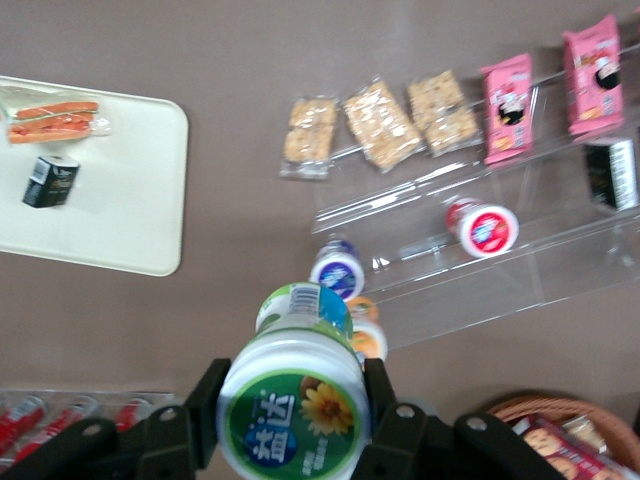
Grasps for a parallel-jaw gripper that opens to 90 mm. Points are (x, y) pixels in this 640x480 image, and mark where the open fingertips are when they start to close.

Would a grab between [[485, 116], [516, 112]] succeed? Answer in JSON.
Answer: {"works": false, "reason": "too_narrow"}

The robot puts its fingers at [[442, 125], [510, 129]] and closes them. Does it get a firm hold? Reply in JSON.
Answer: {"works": false, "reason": "finger_hits_object"}

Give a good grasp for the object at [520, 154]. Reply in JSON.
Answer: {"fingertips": [[469, 119], [532, 109]]}

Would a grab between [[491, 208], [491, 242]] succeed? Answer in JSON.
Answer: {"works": false, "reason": "too_narrow"}

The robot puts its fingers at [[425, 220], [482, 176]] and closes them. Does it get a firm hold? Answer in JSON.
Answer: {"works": false, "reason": "misses"}

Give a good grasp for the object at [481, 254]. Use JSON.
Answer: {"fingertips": [[460, 256], [499, 197]]}

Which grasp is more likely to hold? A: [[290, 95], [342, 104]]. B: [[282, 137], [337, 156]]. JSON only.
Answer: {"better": "B", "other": "slips"}

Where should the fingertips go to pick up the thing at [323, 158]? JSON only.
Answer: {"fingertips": [[282, 131], [339, 141]]}

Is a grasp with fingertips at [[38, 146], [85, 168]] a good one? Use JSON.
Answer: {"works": false, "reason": "blocked"}

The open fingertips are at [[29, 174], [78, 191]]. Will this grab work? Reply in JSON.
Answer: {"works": true}

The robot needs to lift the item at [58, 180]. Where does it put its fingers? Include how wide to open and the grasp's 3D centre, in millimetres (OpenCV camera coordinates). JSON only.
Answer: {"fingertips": [[31, 170], [76, 193]], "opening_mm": 72, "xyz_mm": [-399, -87, 563]}

